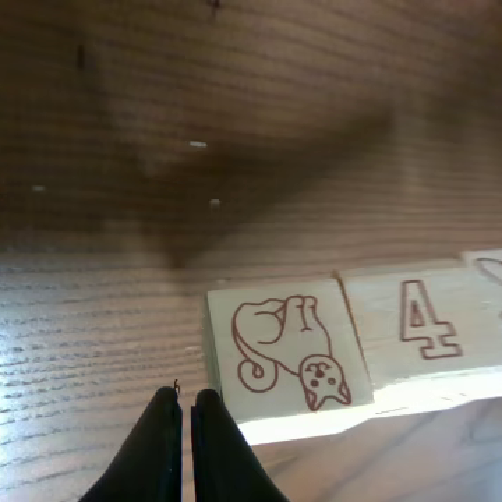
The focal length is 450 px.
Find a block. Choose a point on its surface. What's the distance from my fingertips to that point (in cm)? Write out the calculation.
Where the fingertips would meet: at (184, 412), depth ≈ 9.5 cm
Block: at (289, 374), depth ≈ 8.6 cm
Ahead = object depth − fingertip depth = 8.6 − 9.5 = -0.9 cm
Right of the fingertips ≈ 2.0 cm
Down from the fingertips ≈ -1.0 cm
Straight-line distance = √(ahead² + right² + down²) = √((-0.9)² + 2.0² + (-1.0)²) = 2.4 cm
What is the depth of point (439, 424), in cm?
26.0
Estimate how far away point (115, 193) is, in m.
0.117
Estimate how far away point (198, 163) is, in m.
0.126
